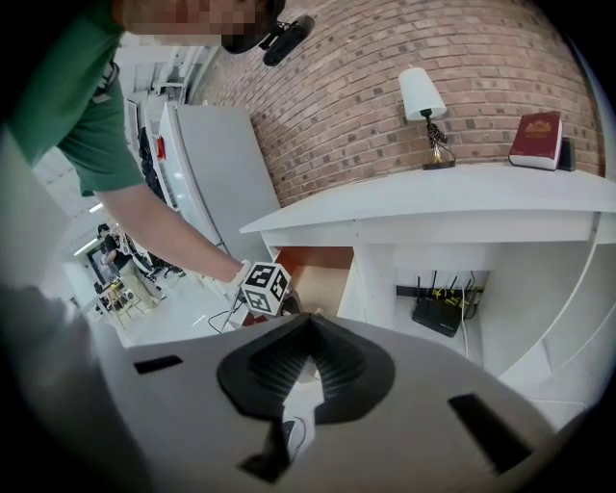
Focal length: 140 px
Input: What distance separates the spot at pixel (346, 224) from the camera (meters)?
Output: Roughly 0.274 meters.
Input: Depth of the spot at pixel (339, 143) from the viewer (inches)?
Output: Roughly 26.7 inches.
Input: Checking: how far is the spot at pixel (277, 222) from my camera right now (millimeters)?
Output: Roughly 312 millimeters.
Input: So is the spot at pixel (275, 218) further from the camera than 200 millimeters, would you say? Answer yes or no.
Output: Yes.
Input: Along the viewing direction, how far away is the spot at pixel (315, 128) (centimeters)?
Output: Roughly 69.8 centimeters.
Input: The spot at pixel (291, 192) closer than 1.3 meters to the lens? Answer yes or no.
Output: Yes.
